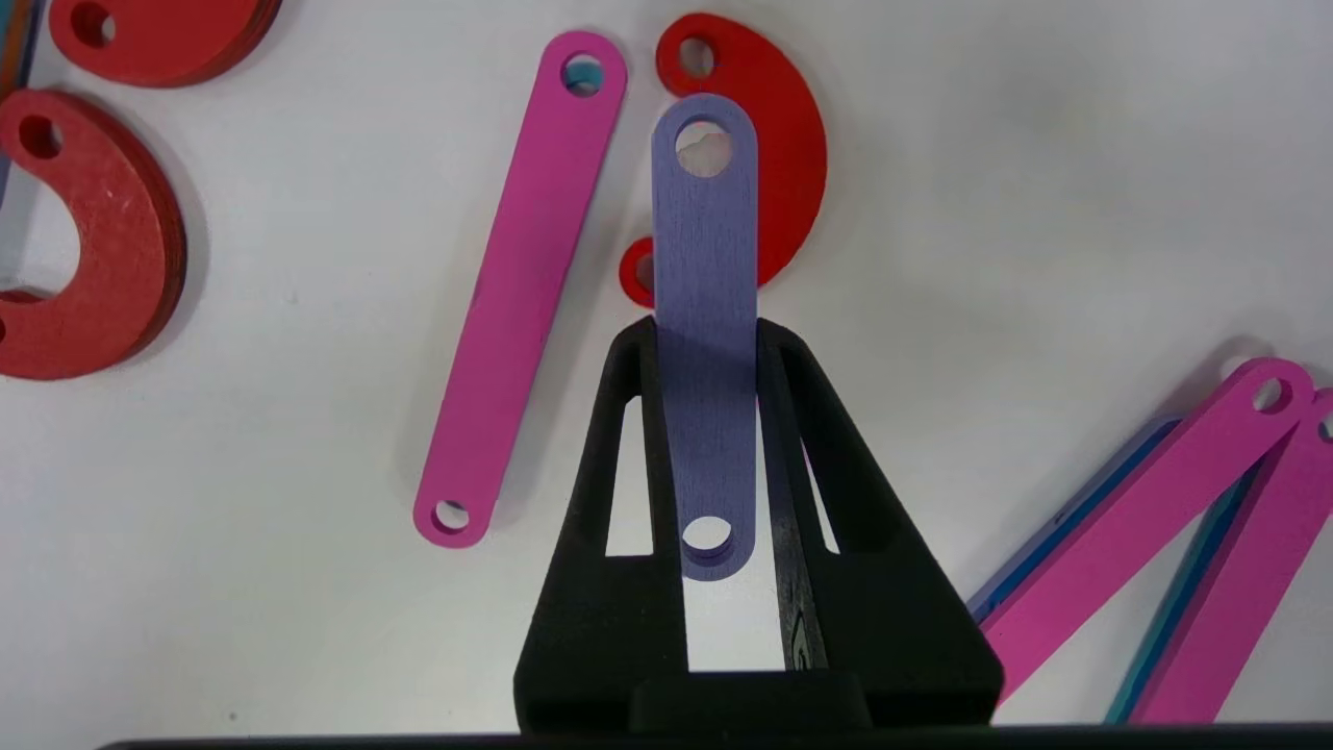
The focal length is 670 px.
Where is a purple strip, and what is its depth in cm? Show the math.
Location: (706, 259)
Edges: (704, 94), (704, 580)
Size in the image = 580 - 94 = 486 px
Actual size ~ 8.9 cm
Distance = focal length * actual size / size in the image = 670 * 8.9 / 486 = 12.3 cm
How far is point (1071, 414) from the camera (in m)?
0.178
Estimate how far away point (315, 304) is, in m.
0.170
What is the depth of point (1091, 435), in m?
0.179
